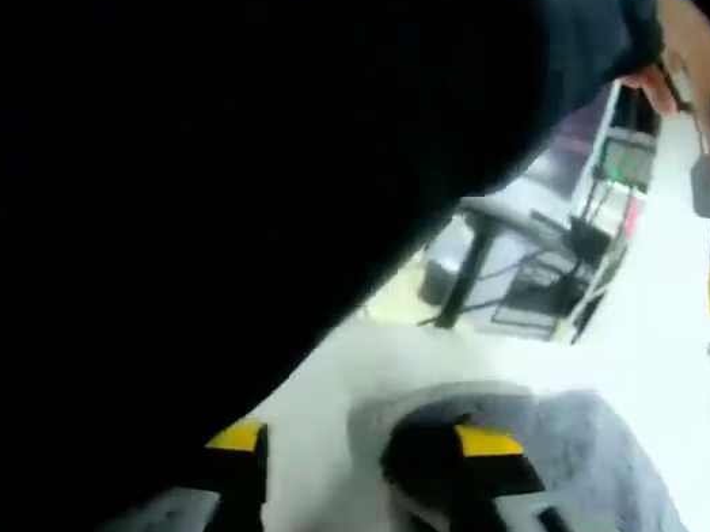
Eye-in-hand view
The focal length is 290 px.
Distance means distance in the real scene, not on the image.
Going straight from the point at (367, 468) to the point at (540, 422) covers 15 centimetres.
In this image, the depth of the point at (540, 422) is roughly 16 centimetres.
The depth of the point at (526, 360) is 24 centimetres.
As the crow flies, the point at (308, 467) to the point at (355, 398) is 5 centimetres.
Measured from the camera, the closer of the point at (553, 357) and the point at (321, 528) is the point at (321, 528).
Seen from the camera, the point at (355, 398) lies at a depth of 15 centimetres.
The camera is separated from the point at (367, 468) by 11 centimetres.
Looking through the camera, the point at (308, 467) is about 10 centimetres away.
